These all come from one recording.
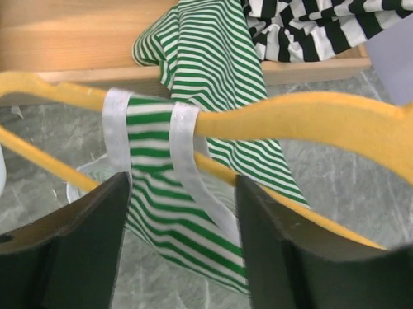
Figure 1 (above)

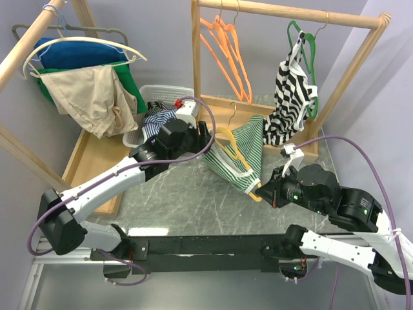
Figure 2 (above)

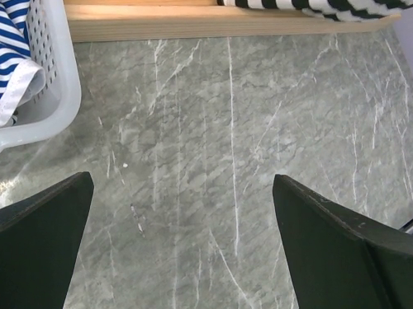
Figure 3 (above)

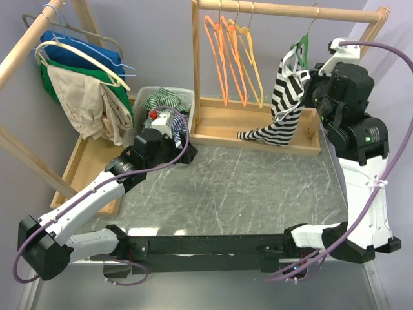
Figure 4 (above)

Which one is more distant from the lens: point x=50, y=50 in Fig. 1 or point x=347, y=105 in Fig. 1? point x=50, y=50 in Fig. 1
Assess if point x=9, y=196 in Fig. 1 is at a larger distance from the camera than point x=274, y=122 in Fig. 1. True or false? True
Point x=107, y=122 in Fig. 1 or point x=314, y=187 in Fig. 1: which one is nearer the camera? point x=107, y=122 in Fig. 1
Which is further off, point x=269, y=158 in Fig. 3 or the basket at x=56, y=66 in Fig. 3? point x=269, y=158 in Fig. 3
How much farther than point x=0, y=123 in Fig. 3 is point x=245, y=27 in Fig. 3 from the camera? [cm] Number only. 20.2
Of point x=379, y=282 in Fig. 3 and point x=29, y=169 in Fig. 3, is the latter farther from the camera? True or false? True
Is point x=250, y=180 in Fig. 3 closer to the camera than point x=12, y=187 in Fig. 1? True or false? False
